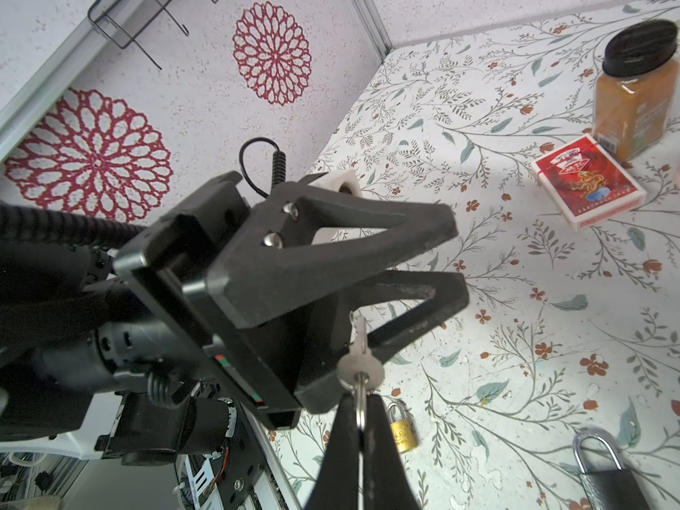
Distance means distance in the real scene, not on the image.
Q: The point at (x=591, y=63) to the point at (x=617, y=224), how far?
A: Roughly 0.229 meters.
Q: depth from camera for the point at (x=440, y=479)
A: Roughly 0.251 meters.
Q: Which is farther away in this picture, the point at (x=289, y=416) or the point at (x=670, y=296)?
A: The point at (x=670, y=296).
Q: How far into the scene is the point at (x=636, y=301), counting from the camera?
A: Roughly 0.217 meters.
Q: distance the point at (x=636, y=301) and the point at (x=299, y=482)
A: Roughly 0.373 meters.
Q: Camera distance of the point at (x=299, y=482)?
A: Roughly 0.332 meters.
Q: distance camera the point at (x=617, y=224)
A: Roughly 0.247 meters.
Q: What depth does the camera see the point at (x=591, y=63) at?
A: Roughly 0.334 meters.
